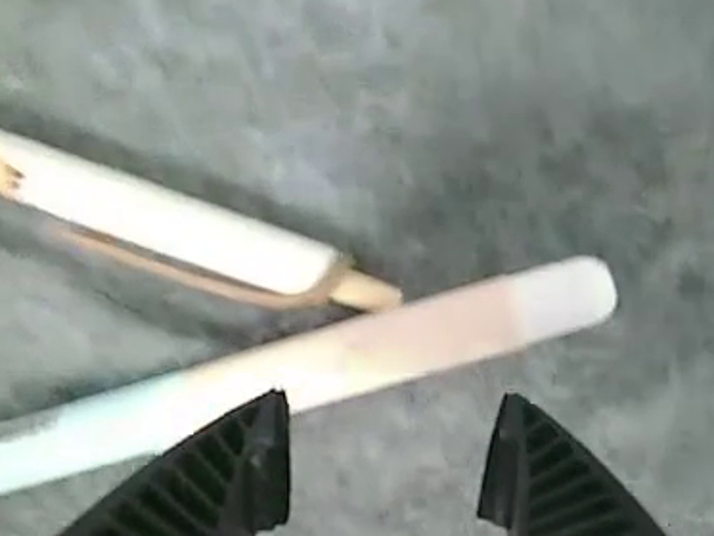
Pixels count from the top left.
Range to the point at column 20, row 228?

From the lens, the point at column 20, row 228 is about 15.6 cm away.

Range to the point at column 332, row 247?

From the lens, the point at column 332, row 247 is about 15.2 cm away.

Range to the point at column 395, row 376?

From the lens, the point at column 395, row 376 is about 14.7 cm away.

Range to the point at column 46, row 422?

From the lens, the point at column 46, row 422 is about 15.9 cm away.

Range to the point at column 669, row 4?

From the lens, the point at column 669, row 4 is about 14.0 cm away.

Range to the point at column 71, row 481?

From the lens, the point at column 71, row 481 is about 16.7 cm away.

